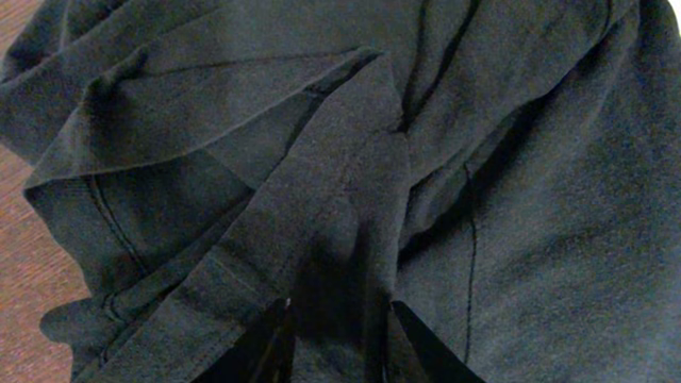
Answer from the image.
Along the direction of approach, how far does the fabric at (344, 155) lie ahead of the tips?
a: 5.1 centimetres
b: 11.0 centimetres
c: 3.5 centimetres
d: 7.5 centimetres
c
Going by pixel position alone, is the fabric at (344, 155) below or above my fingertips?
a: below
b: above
b
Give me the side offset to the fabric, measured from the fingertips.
0.2 centimetres right
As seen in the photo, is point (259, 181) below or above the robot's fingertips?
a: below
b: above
b
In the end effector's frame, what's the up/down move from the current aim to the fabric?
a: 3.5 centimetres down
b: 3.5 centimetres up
b
